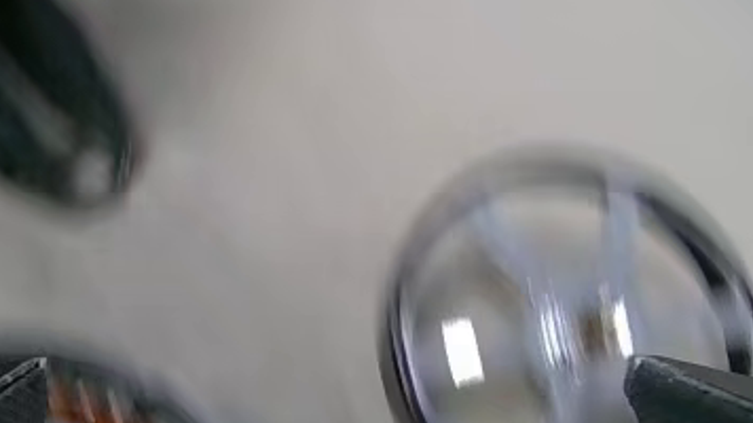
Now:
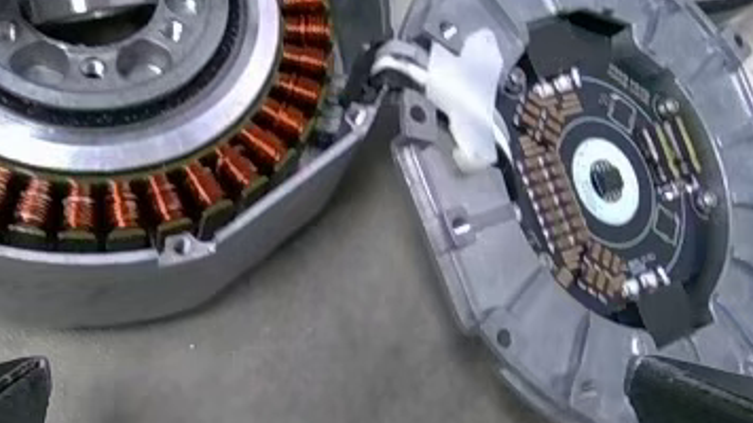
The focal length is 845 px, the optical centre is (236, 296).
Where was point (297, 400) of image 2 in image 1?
out of view
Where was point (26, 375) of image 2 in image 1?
on the gripper
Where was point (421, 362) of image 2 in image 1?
out of view
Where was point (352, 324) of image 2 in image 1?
out of view
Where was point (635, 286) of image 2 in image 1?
out of view
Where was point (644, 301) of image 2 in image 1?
out of view
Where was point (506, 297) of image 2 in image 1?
out of view
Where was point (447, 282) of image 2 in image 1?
out of view
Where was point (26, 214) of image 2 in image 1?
out of view
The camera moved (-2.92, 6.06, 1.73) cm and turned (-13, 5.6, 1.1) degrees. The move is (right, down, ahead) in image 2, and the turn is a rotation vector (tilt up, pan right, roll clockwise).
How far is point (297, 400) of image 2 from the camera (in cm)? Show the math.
Match in image 1: out of view, so can't triangulate
Estimated depth ~ 12.6 cm
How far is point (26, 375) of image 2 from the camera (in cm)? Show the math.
Match in image 1: it moves with the camera, so can't triangulate
Estimated depth ~ 8.9 cm
